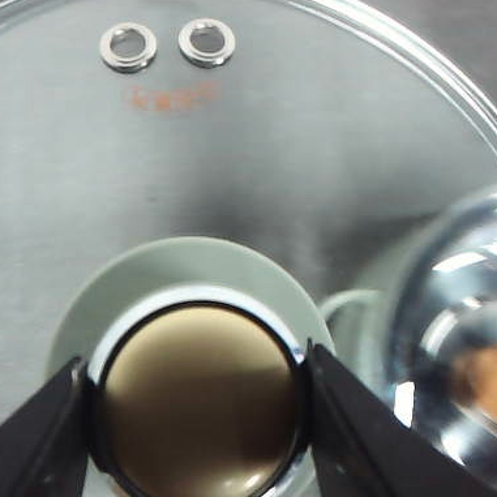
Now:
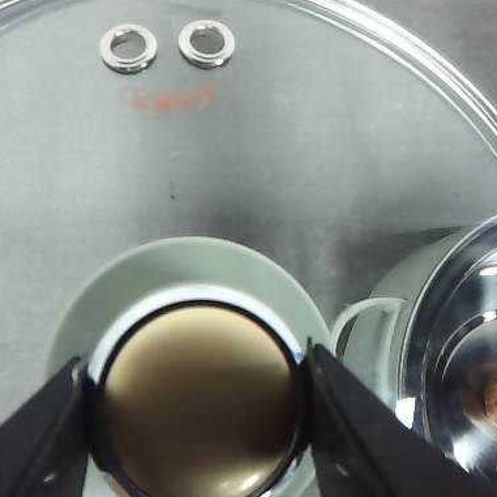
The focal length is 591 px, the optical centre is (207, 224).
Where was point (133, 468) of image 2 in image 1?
moved
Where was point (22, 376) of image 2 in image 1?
[11, 385]
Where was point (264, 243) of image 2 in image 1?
[245, 239]
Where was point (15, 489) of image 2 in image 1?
on the gripper
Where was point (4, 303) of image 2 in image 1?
out of view
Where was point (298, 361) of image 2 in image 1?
on the gripper
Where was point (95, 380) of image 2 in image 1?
on the gripper
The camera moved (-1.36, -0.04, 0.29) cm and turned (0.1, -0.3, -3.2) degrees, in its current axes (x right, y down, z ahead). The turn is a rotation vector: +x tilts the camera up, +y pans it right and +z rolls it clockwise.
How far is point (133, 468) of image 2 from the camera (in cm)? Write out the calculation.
Same point in image 1: it moved, so can't triangulate
Depth by eye ≈ 10.8 cm
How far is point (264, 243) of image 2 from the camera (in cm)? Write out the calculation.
Same point in image 1: (245, 239)
Lens distortion: small
Corrected for the turn = (245, 239) rotated by (-0.1, 0.3, 3.2) degrees = (247, 242)
Shift in x = 247 - 264 = -17 px
Pixels from centre = 247 - 207 = 40 px
Depth = (focal length · move right - pixels from centre · move ahead) / shift = (591 · (-1.36) - 40 · 0.29) / (-17) = (-803.76 - 11.6) / (-17) = -815.36 / (-17) = 48.0 cm
